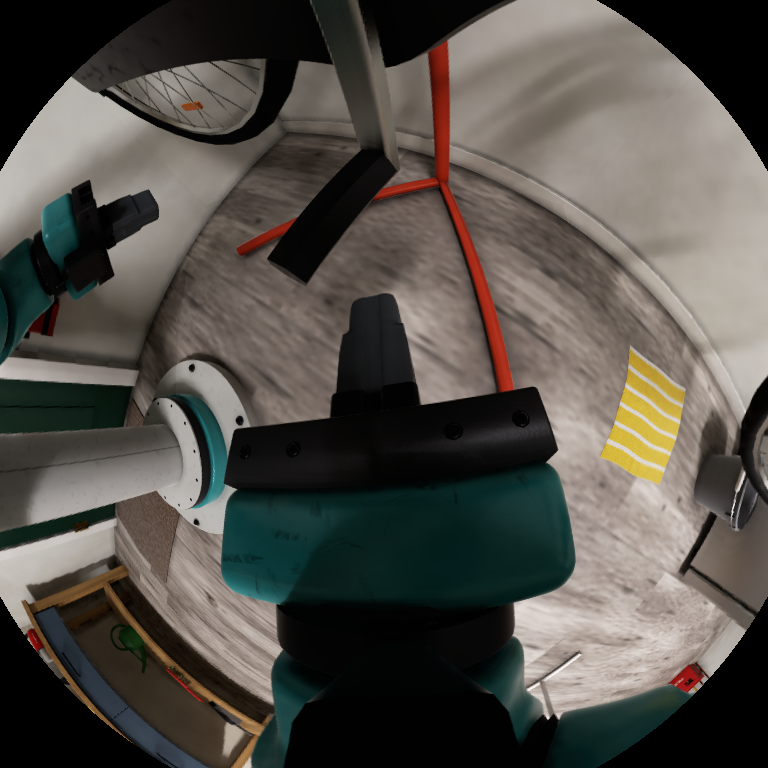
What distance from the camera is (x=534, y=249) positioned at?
53.0cm

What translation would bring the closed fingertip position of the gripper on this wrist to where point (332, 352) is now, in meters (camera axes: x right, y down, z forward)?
(-0.118, -0.044, 0.476)

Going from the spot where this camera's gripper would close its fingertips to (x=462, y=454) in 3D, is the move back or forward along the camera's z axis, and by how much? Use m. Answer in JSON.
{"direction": "back", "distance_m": 0.069}

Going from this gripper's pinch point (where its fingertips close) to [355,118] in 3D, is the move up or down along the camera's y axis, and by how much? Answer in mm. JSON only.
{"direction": "up", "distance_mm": 111}

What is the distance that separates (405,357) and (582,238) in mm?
786

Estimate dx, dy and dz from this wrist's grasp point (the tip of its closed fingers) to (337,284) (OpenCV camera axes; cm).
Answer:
(-11.3, -21.5, 48.3)

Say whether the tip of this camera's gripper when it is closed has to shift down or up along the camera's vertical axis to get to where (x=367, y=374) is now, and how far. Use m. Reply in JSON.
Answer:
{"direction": "down", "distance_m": 0.026}

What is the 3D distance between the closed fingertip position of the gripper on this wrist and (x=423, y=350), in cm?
45.2

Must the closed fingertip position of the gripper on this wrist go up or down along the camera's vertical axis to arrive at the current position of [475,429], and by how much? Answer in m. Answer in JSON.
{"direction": "down", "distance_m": 0.040}

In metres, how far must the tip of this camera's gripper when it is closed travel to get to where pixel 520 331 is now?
0.517

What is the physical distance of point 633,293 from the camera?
0.472 metres

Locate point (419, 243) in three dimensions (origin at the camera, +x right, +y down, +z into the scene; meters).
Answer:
(0.087, -0.343, 0.581)

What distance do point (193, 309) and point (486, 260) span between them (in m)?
0.895

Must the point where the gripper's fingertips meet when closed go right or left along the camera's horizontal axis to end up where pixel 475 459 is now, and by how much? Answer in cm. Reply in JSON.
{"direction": "right", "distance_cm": 2.3}

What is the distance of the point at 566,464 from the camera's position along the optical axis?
499mm

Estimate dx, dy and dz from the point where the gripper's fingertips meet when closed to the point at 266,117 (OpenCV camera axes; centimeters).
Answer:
(-15.5, -32.5, 6.8)

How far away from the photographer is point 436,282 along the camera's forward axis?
57.0cm

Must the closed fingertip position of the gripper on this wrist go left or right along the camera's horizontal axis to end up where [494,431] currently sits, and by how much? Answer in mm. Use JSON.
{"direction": "right", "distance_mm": 28}

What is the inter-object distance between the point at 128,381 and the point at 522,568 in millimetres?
1256

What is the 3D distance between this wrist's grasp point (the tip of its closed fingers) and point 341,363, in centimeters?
4.4
